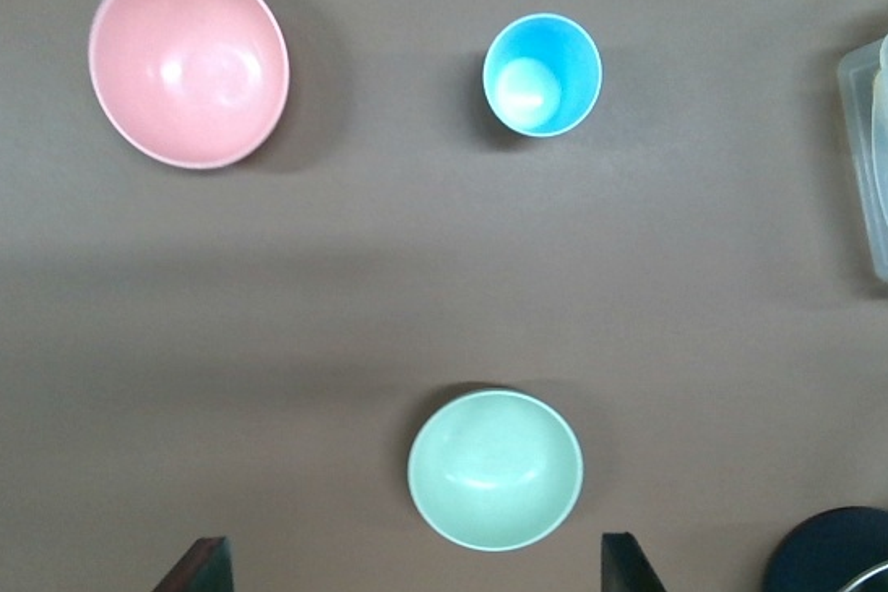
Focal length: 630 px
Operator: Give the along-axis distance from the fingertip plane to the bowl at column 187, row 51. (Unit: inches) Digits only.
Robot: 12.9
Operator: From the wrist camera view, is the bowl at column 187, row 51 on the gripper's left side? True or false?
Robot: True
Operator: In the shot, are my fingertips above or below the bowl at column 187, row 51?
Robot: Below
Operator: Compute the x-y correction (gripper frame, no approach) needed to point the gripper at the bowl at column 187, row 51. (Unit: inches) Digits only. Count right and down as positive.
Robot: (-7.4, -8.6)
